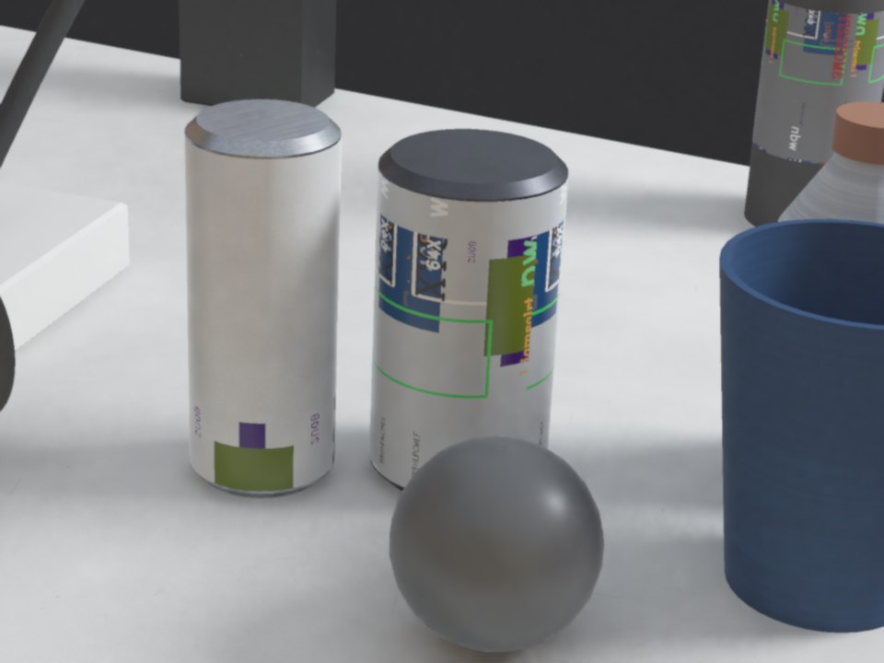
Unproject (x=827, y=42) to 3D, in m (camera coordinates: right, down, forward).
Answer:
(0.183, -0.137, 0.873)

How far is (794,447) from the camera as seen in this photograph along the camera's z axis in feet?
1.853

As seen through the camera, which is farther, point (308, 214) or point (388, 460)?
point (388, 460)

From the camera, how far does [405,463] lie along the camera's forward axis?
2.149 feet

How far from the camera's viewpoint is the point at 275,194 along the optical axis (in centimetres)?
60.6

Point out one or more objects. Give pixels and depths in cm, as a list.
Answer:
- ball (496, 543): 53.8 cm

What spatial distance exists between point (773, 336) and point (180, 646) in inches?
8.09

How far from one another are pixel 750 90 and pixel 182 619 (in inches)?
33.77

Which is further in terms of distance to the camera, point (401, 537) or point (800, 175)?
point (800, 175)

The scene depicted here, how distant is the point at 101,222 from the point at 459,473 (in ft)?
1.038

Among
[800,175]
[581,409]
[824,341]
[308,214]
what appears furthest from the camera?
[800,175]

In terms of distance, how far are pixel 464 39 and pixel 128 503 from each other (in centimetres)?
83.9

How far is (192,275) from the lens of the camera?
0.632 m

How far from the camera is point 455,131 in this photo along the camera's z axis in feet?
2.160

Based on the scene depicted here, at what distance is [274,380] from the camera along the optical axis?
0.635 m

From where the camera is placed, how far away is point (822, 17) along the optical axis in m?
0.869

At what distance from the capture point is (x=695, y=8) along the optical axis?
133.7 cm

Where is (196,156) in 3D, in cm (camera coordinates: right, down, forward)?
(-8.1, -5.8, 61.0)
